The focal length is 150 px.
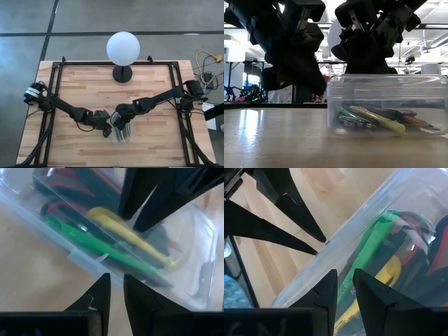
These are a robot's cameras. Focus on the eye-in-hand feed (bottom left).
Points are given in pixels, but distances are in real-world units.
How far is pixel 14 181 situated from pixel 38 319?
147mm

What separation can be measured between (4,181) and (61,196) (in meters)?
0.051

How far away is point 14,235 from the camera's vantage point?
120 millimetres

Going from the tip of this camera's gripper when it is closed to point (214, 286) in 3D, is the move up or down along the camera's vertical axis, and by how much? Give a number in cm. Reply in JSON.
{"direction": "down", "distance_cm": 3.9}

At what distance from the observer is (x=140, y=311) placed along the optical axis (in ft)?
0.235

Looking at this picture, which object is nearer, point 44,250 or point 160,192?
point 160,192

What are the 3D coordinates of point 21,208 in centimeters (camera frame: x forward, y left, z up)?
(12.8, 8.0, 3.9)

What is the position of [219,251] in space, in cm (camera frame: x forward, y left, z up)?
(30.3, -20.8, 0.0)

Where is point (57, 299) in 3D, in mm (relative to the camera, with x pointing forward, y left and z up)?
(130, 48, -42)

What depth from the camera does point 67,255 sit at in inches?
5.57

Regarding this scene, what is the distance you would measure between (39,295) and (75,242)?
0.059m

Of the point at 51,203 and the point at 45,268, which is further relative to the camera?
the point at 51,203

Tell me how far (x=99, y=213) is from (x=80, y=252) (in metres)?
0.053

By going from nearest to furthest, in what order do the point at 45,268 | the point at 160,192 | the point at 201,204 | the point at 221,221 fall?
the point at 160,192, the point at 45,268, the point at 201,204, the point at 221,221

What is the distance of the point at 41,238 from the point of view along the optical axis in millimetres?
131

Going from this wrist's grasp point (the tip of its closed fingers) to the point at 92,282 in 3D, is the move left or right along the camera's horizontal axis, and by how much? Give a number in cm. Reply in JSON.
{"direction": "left", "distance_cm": 2.3}

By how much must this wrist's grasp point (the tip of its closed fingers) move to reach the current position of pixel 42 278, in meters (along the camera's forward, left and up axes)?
(0.017, 0.064, -0.003)

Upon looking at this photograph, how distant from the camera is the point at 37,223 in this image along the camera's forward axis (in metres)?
0.134

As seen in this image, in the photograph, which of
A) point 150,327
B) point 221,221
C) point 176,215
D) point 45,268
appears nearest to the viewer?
point 150,327

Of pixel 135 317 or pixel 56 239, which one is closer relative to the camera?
pixel 135 317

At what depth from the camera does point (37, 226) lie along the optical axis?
0.439 ft

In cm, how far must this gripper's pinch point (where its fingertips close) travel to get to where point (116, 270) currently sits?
6.0

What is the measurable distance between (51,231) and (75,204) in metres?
0.042

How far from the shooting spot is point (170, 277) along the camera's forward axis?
0.702ft

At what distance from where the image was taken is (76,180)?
0.552 ft

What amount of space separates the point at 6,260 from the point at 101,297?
9.3 centimetres

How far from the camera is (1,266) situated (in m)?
0.112
